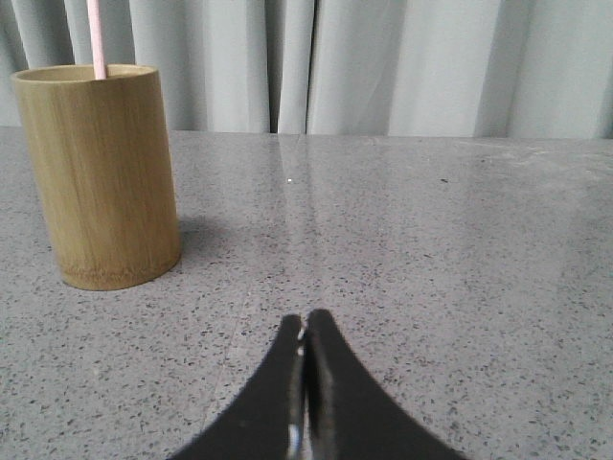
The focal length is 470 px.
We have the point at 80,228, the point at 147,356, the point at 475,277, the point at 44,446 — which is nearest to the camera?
the point at 44,446

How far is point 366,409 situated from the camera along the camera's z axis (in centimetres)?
7.2

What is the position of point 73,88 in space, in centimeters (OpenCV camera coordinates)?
(-11.9, -6.8, 24.7)

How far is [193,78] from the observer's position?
2.241ft

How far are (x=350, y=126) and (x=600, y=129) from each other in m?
0.336

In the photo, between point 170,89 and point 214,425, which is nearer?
point 214,425

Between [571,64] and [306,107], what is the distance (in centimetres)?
35.1

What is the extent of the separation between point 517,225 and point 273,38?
16.56 inches

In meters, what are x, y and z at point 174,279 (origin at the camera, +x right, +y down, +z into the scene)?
(-0.084, 0.040, 0.310)

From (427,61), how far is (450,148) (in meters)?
0.131

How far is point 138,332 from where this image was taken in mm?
261

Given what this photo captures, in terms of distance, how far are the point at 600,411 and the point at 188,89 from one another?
2.071 ft

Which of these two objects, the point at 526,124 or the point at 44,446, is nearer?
the point at 44,446

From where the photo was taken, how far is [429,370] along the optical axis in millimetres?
235

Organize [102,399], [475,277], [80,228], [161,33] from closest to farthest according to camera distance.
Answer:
1. [102,399]
2. [80,228]
3. [475,277]
4. [161,33]

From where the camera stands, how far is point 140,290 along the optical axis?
0.298 metres

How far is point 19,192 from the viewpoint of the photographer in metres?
0.458

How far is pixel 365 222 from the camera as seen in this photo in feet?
1.300

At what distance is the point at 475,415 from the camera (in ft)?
0.688

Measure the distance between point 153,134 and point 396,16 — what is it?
468 millimetres

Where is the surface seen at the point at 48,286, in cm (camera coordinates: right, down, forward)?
(-16.2, 4.3, 30.3)

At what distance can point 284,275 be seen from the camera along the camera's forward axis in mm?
317

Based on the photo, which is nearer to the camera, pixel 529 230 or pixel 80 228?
pixel 80 228
